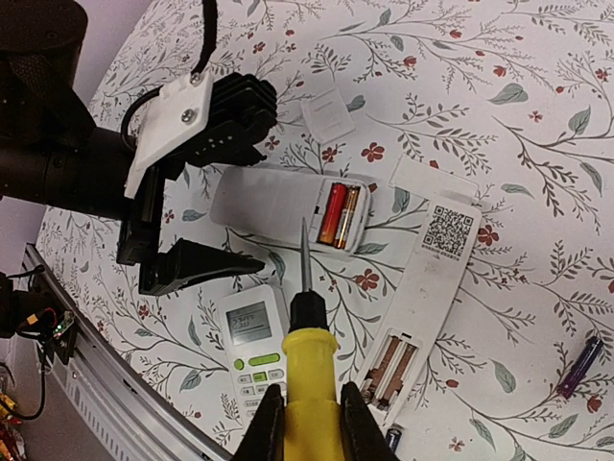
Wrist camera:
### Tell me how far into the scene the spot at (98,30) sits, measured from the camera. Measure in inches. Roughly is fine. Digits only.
19

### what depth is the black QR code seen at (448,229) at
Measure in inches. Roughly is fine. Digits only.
7

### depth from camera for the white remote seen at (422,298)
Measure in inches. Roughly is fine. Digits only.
7

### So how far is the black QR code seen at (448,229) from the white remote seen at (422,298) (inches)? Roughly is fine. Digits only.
2

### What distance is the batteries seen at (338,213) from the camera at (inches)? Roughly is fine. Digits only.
9

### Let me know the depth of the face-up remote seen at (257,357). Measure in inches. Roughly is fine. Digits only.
9

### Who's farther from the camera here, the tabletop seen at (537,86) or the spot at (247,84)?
tabletop seen at (537,86)

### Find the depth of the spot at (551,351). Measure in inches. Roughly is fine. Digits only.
6

